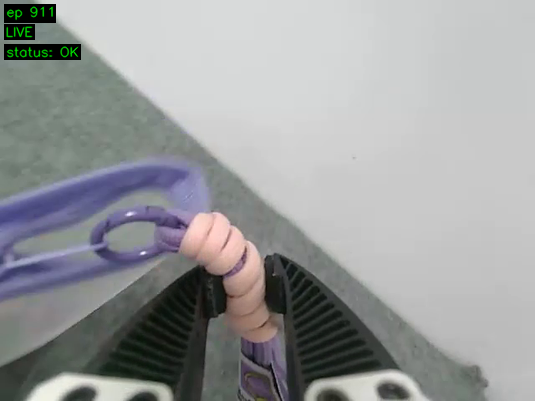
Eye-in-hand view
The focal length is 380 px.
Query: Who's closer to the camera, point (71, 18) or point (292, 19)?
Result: Closer: point (292, 19)
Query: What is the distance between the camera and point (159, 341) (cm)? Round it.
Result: Somewhere near 9 centimetres.
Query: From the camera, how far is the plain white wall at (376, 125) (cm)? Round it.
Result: I'd say 40 centimetres.
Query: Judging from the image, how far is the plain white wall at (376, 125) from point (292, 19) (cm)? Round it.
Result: It comes to 14 centimetres.
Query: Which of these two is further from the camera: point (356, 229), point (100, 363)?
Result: Point (356, 229) lies farther out.
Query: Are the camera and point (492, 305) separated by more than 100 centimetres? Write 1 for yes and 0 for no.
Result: 0
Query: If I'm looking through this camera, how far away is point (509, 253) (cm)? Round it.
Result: Estimated at 45 centimetres.
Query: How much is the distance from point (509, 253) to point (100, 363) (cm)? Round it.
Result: Roughly 49 centimetres in a straight line.
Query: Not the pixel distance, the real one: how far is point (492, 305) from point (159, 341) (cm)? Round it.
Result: Best guess: 54 centimetres.
